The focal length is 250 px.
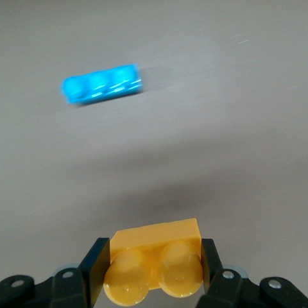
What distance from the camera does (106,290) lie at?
137mm

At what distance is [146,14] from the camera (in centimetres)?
35.0

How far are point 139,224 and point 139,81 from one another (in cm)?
21.9

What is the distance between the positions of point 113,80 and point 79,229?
0.772 ft

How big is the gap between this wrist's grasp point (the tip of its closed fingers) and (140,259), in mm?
20

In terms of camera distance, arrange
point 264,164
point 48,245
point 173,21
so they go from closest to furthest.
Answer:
point 173,21
point 264,164
point 48,245

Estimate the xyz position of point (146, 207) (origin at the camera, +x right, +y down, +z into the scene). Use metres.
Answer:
(-0.011, 0.084, 0.391)

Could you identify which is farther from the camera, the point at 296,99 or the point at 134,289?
the point at 296,99

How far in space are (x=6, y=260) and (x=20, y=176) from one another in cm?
14.1

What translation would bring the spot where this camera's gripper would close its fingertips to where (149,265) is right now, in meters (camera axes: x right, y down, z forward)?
(-0.003, 0.003, -0.015)

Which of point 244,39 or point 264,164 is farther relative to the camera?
point 264,164

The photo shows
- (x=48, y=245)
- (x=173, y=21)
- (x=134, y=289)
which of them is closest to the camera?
(x=134, y=289)

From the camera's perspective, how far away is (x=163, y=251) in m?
0.15

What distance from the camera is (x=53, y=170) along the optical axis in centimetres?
38.5

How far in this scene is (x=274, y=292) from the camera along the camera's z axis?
9.6 centimetres

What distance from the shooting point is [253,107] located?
1.199 feet

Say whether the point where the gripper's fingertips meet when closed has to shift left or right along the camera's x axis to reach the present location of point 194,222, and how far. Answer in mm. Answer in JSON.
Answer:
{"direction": "right", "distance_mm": 30}

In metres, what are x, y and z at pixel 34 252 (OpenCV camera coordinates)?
(-0.190, 0.157, 0.404)

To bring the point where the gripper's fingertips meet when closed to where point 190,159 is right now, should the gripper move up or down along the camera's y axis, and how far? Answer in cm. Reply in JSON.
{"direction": "up", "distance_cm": 5.6}

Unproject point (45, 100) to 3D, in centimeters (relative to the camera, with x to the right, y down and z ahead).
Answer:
(-15.7, -7.7, 37.1)

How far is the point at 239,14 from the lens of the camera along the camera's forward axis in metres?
0.35

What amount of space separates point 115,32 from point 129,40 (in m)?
0.02

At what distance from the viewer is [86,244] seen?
401mm

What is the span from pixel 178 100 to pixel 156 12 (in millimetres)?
125

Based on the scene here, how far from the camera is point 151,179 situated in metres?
0.39

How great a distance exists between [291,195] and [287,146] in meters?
0.08

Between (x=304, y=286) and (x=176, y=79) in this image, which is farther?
(x=304, y=286)
